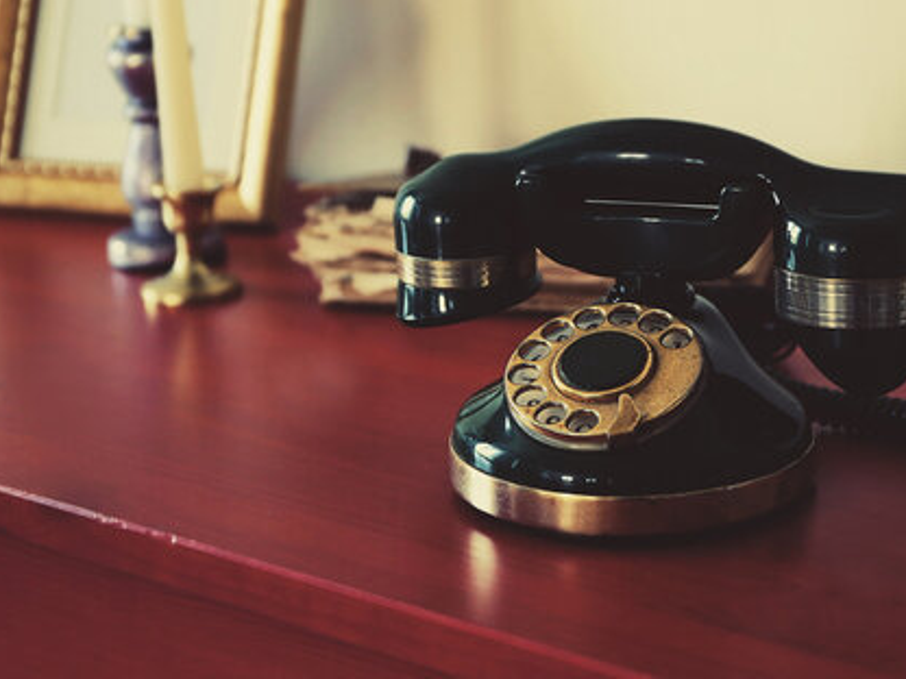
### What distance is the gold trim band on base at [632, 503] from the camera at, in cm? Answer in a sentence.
The distance from the camera to the gold trim band on base at [632, 503] is 84.3cm.

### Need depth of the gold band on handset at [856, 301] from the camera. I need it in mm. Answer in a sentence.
The distance from the camera to the gold band on handset at [856, 301] is 859mm.

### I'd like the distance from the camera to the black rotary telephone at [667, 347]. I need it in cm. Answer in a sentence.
In this image, the depth of the black rotary telephone at [667, 347] is roughly 88.6cm.

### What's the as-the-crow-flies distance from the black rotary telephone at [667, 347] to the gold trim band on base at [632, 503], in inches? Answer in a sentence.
The 3D distance between the black rotary telephone at [667, 347] and the gold trim band on base at [632, 503] comes to 2.9in.

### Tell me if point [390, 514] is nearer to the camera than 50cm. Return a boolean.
False

